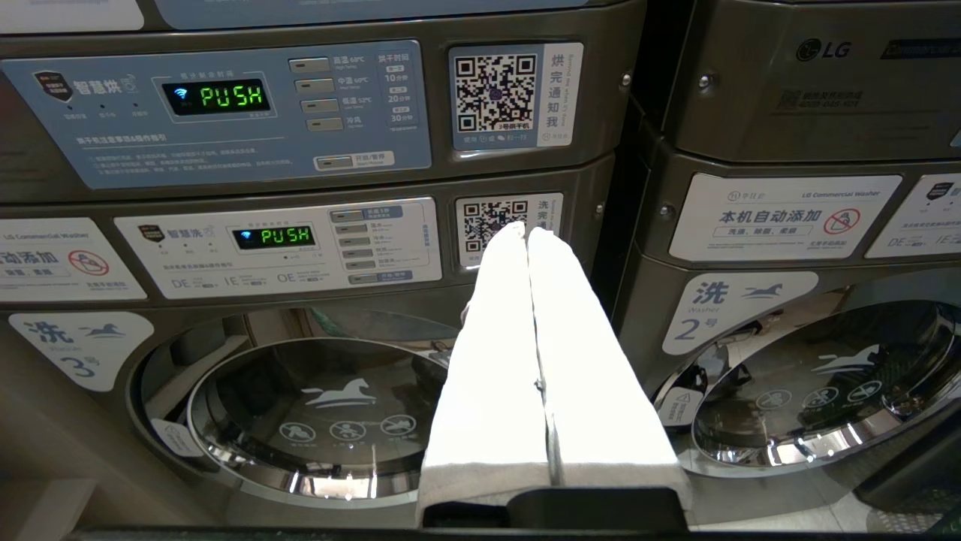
1. What's the biggest dimension of the washer panels? Tell me briefly.
It's about 28.8 centimetres long.
